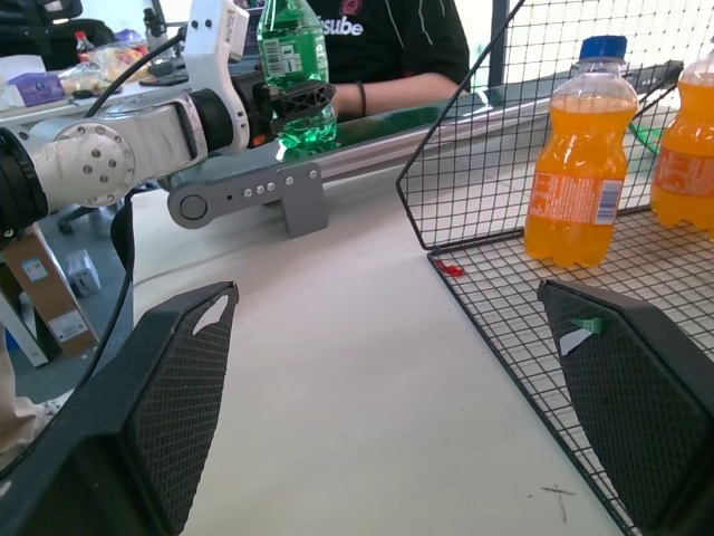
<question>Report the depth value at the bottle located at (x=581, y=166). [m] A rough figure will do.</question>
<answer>It's 0.30 meters away.</answer>
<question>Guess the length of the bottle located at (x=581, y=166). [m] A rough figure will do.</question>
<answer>I'd put the bottle located at (x=581, y=166) at 0.16 meters.</answer>
